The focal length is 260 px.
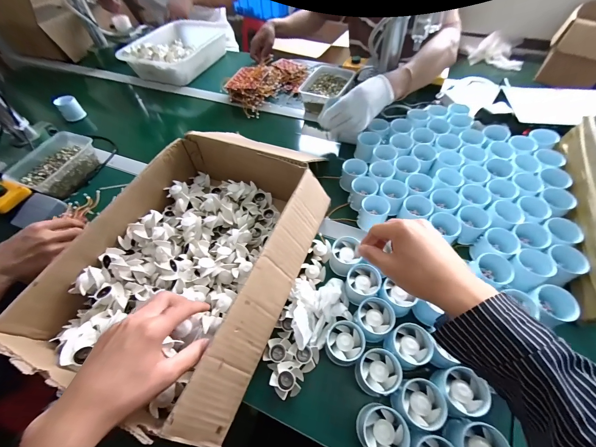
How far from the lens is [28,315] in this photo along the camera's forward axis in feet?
1.171

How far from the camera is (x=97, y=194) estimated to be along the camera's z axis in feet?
1.983

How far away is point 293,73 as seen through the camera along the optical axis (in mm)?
857

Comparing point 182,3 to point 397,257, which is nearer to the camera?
point 397,257

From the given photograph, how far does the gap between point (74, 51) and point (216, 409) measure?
1.467 meters

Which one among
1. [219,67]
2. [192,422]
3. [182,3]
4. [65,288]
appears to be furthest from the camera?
[182,3]

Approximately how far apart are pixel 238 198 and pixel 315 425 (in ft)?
1.265

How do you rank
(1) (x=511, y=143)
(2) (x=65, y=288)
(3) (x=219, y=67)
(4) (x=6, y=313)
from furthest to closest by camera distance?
(3) (x=219, y=67)
(1) (x=511, y=143)
(2) (x=65, y=288)
(4) (x=6, y=313)

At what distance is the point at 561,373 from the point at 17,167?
988mm

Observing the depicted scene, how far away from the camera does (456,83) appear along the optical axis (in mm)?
807

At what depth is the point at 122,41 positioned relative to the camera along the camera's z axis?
1068mm

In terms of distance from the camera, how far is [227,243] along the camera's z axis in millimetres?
479

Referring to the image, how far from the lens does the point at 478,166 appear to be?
0.540m

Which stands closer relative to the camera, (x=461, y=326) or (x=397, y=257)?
(x=461, y=326)

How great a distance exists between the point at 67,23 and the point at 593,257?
1816 mm

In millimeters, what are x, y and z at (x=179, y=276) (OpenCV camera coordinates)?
(-193, 86, 426)

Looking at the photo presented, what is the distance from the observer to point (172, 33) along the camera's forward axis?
105.3 centimetres

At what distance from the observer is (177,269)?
17.03 inches

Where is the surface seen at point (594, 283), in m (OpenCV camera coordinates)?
(0.438, 0.089, 0.386)

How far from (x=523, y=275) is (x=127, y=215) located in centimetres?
66.2

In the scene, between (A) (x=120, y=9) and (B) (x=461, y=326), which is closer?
(B) (x=461, y=326)

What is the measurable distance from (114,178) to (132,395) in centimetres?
64.2

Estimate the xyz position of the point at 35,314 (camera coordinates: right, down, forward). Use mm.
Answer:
(-368, 128, 367)
